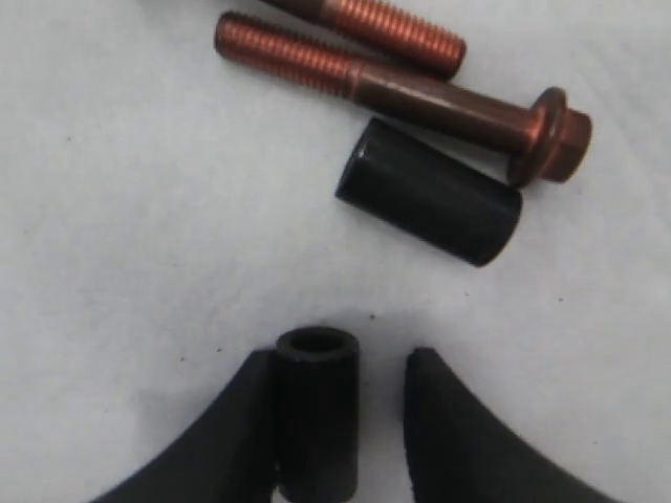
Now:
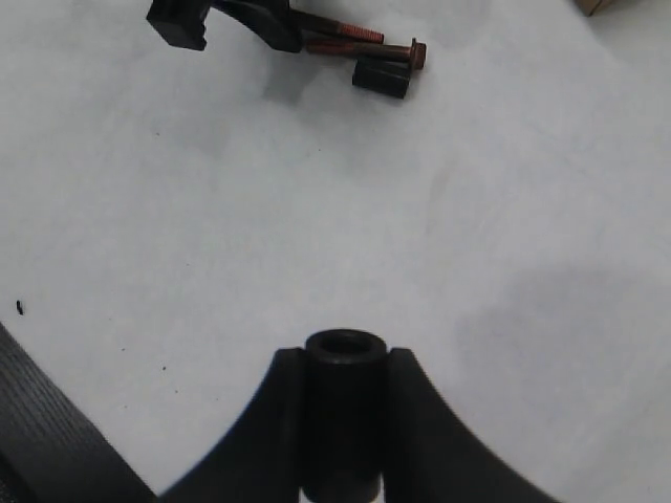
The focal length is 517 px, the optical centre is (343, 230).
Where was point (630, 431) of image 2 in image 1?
out of view
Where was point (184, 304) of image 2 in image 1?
out of view
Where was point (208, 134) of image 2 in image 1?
out of view
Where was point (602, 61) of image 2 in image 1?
out of view
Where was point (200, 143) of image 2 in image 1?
out of view
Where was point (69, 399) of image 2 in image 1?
out of view
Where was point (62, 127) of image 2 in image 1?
out of view
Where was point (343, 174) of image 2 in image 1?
hidden
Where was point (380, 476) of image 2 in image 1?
on the gripper
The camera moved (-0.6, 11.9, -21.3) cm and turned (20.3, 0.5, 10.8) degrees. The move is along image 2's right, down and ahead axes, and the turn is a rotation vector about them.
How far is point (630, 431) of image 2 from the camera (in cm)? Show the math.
Same point in image 1: out of view, so can't triangulate
Depth by eye ≈ 29.3 cm
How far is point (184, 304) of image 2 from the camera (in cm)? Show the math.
Same point in image 1: out of view, so can't triangulate
Depth by eye ≈ 29.2 cm
